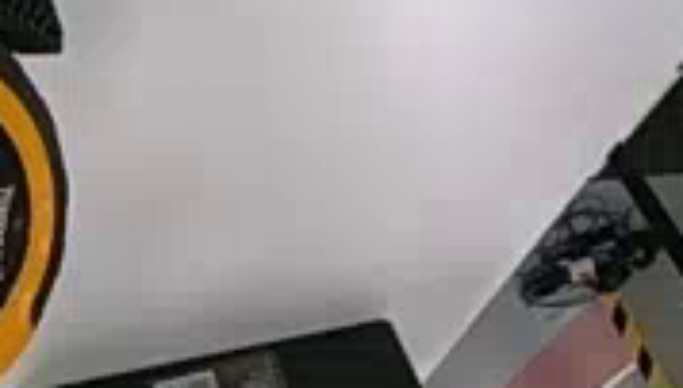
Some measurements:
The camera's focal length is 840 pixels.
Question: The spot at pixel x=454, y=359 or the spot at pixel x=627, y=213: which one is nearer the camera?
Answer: The closer one is the spot at pixel x=627, y=213.

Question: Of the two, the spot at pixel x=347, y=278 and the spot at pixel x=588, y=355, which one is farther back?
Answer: Looks like the spot at pixel x=588, y=355.

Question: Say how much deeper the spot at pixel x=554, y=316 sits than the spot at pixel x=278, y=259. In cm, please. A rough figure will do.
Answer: 253 centimetres behind.

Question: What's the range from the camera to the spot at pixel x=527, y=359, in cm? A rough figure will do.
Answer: 347 centimetres or so.

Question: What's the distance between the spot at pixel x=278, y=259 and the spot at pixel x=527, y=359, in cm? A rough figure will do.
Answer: It's about 304 centimetres.

